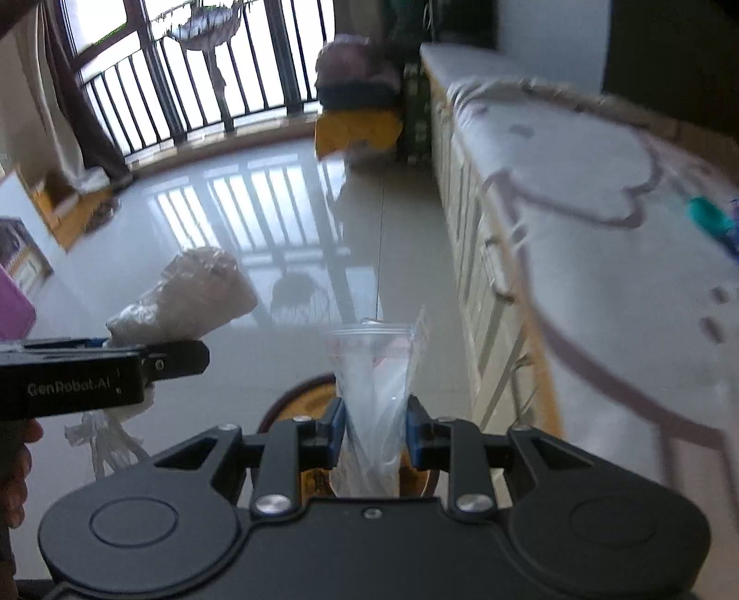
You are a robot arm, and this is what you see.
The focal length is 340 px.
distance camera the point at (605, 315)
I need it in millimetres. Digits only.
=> 151
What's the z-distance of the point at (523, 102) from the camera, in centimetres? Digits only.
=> 35.3
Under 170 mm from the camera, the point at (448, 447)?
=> Yes.
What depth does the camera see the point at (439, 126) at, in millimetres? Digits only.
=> 928
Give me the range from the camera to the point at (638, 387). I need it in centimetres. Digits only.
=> 12.5
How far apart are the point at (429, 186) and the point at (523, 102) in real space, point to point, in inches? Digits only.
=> 36.2
